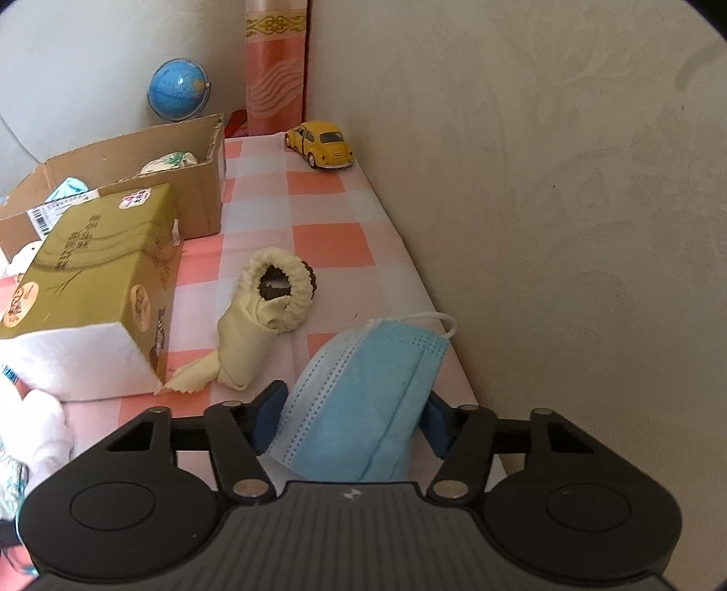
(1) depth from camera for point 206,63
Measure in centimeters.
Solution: About 86.2 cm from the camera.
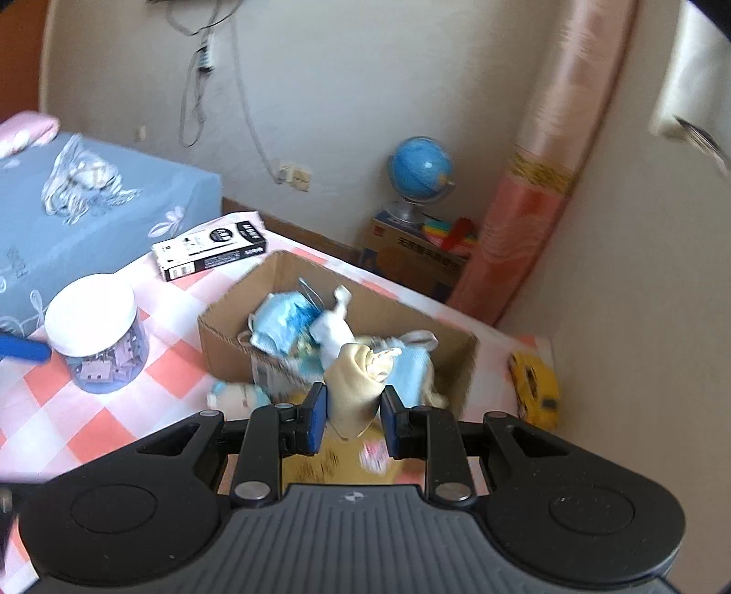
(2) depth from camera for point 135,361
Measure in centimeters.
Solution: About 27.5 cm from the camera.
